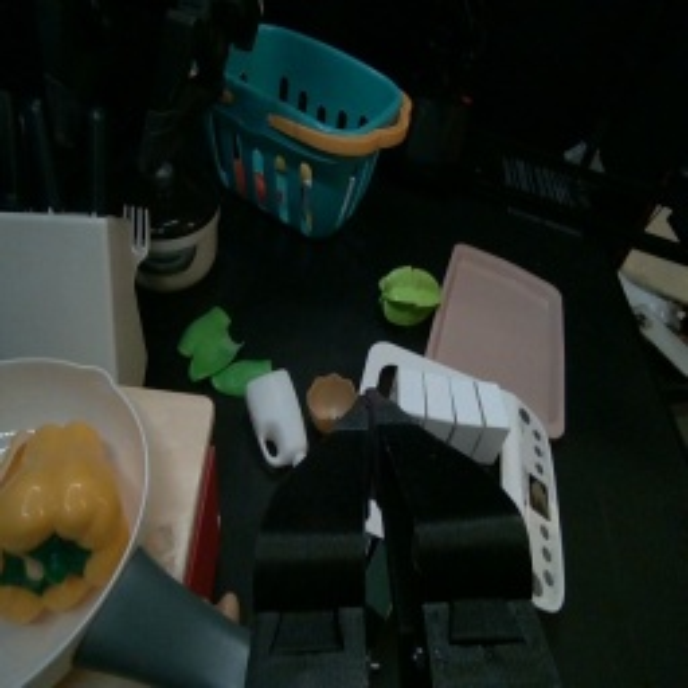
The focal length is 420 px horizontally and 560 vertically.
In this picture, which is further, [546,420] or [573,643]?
[546,420]

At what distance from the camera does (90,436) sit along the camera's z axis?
0.574 feet

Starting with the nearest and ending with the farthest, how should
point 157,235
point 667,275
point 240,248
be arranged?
1. point 157,235
2. point 240,248
3. point 667,275

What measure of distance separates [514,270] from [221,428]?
1.287ft

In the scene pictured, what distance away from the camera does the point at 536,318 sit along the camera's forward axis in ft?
1.656

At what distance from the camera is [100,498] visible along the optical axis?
0.489 feet

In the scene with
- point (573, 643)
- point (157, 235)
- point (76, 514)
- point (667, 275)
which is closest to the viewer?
point (76, 514)

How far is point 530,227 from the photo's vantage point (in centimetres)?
62.4

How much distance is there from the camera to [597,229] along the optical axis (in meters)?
0.649

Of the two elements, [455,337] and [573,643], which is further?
[455,337]

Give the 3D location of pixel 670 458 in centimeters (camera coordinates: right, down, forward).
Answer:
(32.8, 8.4, 42.0)

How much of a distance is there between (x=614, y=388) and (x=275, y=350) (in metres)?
0.370

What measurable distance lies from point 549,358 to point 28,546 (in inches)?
18.49

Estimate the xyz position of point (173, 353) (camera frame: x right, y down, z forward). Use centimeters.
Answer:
(-15.7, 0.4, 38.3)

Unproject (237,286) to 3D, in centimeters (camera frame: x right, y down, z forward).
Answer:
(-11.4, -4.8, 44.6)

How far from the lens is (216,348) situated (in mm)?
391

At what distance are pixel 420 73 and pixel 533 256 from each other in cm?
28.7

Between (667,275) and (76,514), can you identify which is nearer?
(76,514)

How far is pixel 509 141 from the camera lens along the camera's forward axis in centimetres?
76.5

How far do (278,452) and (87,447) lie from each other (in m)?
0.184

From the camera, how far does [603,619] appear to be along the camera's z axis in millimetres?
316

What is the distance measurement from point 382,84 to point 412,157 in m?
0.120

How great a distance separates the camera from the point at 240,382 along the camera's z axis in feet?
1.231
